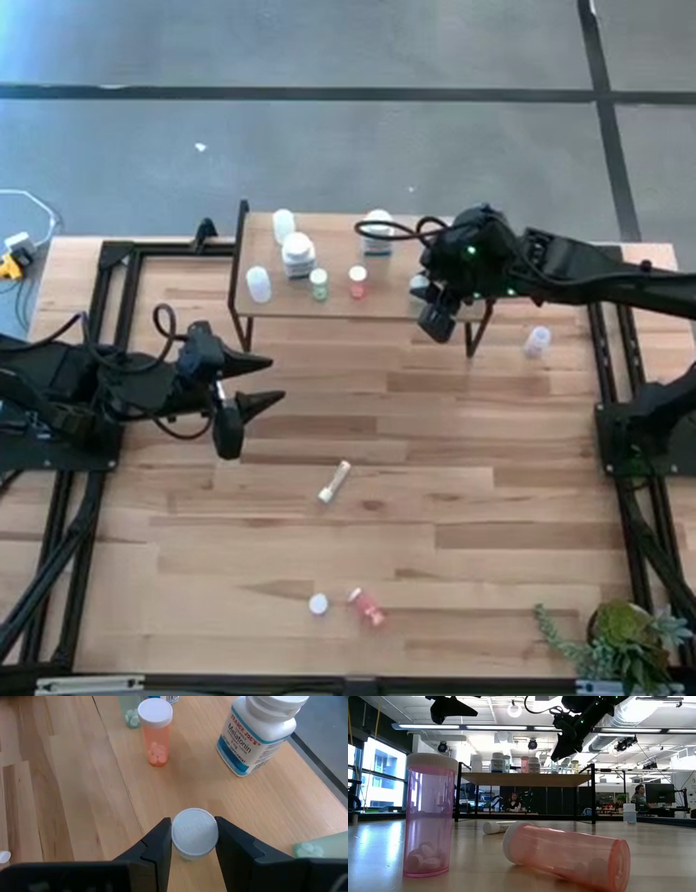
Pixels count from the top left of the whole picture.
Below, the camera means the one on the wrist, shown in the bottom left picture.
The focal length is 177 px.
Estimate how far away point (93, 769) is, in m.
0.342
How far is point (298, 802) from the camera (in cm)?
18.0
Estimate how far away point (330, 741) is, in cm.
157.9
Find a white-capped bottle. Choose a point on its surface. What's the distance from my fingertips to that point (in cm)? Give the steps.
Where the fingertips would meet: at (194, 824), depth ≈ 10.9 cm
White-capped bottle: at (194, 831), depth ≈ 9.3 cm
Ahead = object depth - fingertip depth = 9.3 - 10.9 = -1.6 cm
Right of the fingertips ≈ -0.1 cm
Down from the fingertips ≈ 0.1 cm
Distance = sqrt(ahead^2 + right^2 + down^2) = sqrt((-1.6)^2 + (-0.1)^2 + 0.1^2) = 1.6 cm
